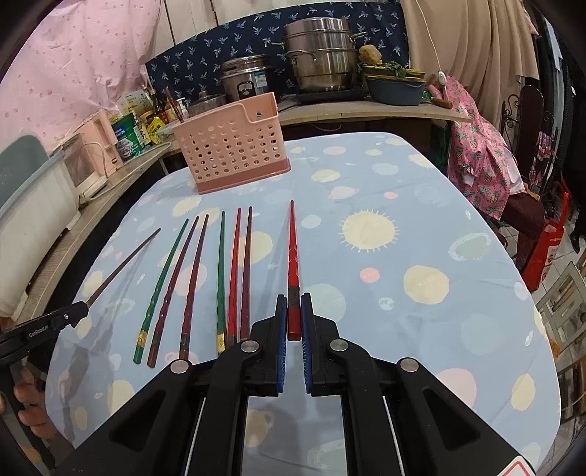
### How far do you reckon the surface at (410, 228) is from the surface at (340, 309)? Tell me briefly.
Straight line: 13.1 cm.

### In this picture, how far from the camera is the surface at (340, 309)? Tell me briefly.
19.0 cm from the camera.

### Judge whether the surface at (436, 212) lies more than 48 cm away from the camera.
No.

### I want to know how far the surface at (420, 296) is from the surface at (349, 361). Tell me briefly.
The distance is about 15.1 cm.

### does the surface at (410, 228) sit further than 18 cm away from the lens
Yes.

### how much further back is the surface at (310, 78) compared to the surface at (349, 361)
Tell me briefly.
Close to 62.3 cm.

